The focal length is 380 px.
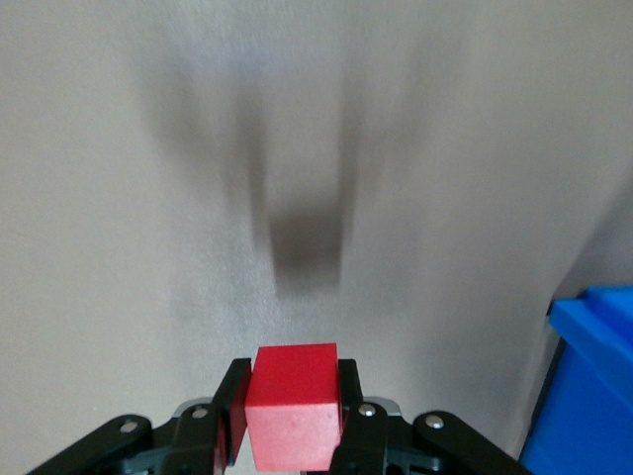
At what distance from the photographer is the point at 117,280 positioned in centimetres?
20.2

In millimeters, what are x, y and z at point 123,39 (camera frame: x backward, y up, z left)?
(-156, 82, 81)

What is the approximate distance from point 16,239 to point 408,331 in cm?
21.7

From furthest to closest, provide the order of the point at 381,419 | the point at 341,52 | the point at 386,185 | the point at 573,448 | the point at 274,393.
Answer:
the point at 573,448 > the point at 386,185 > the point at 341,52 > the point at 274,393 > the point at 381,419

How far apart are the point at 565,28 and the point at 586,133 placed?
52 millimetres

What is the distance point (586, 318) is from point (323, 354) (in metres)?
0.158

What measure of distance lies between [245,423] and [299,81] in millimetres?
143

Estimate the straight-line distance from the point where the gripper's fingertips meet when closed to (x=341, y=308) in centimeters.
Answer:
6.6

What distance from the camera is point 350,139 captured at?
0.596 feet

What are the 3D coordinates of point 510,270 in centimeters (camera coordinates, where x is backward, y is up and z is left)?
(-22.2, -1.8, -11.2)

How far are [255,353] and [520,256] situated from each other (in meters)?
0.165

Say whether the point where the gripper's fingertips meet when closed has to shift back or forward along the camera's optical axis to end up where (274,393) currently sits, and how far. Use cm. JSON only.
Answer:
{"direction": "back", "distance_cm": 2.2}

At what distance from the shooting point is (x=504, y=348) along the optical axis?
0.248 m

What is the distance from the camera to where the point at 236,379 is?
141mm

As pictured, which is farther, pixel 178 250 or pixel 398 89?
pixel 178 250

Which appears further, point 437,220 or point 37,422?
point 37,422

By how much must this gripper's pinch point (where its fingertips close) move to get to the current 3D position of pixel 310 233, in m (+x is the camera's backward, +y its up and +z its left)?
(-0.036, 0.063, -0.006)

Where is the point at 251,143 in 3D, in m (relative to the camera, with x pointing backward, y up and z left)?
(-0.179, 0.044, 0.031)

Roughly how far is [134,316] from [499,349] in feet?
0.741

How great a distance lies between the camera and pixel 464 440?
0.326 ft

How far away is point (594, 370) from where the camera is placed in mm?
218

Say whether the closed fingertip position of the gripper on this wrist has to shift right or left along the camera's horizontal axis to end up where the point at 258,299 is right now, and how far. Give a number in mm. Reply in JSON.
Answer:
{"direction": "left", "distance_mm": 23}

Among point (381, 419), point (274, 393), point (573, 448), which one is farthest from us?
point (573, 448)

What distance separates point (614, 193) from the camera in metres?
0.207

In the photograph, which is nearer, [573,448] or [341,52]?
[341,52]

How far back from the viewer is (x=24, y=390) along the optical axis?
0.743 ft

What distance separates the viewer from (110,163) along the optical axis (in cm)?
17.6
